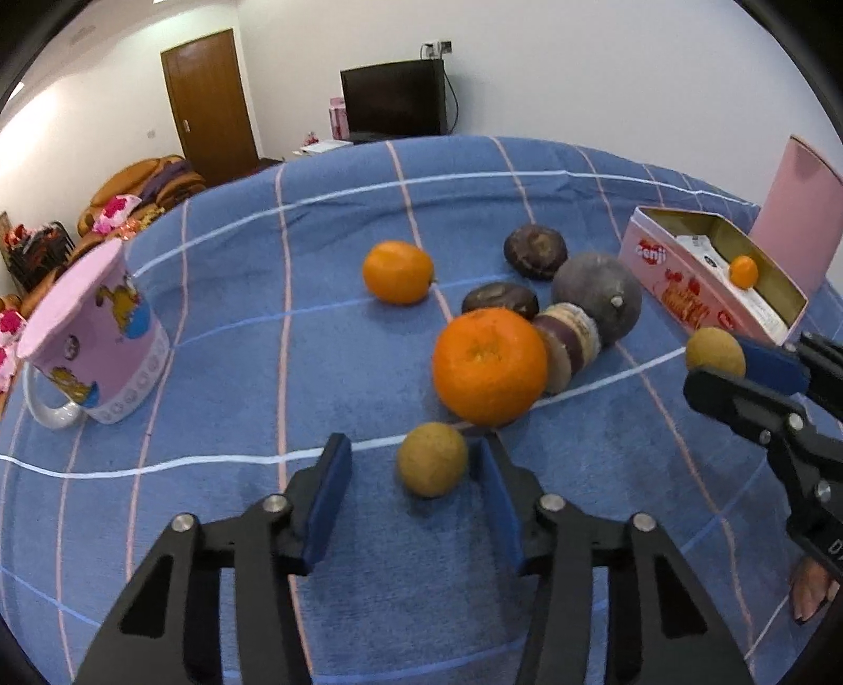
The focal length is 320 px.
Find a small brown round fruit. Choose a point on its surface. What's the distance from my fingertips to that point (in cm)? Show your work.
Where the fingertips would meet: at (411, 444), depth ≈ 13.1 cm
Small brown round fruit: at (432, 460), depth ≈ 10.4 cm
Forward = object depth - fingertip depth = 10.4 - 13.1 = -2.7 cm
Right of the fingertips ≈ 0.7 cm
Down from the fingertips ≈ -0.2 cm
Straight-line distance = sqrt(forward^2 + right^2 + down^2) = sqrt((-2.7)^2 + 0.7^2 + (-0.2)^2) = 2.8 cm
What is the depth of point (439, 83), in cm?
101.0
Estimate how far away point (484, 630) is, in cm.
7.9
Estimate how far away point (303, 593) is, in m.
0.089
